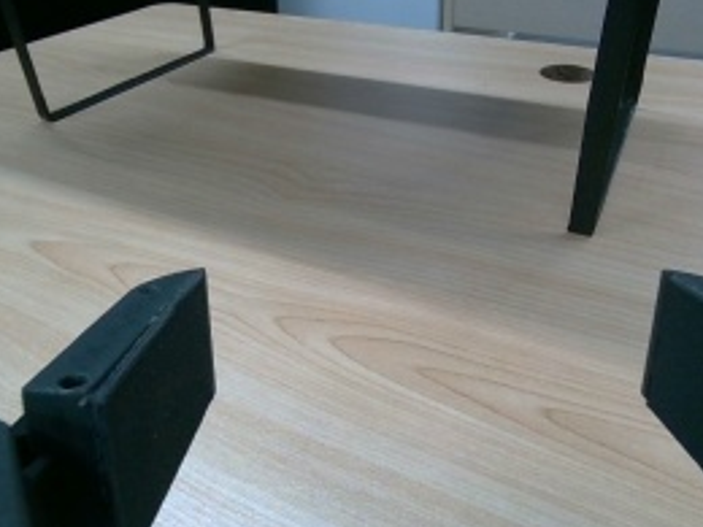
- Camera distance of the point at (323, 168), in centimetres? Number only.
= 48.8
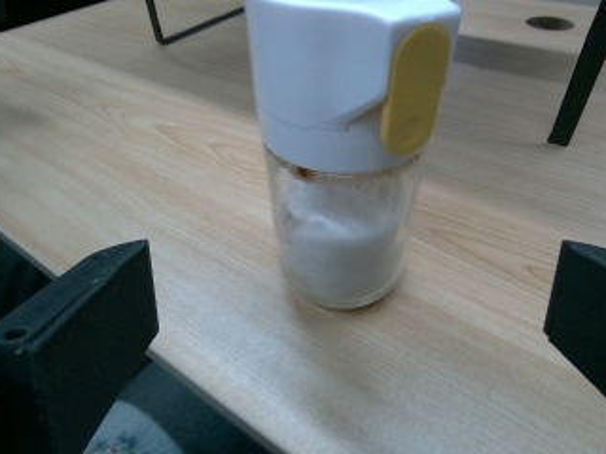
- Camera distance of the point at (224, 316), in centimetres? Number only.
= 26.5
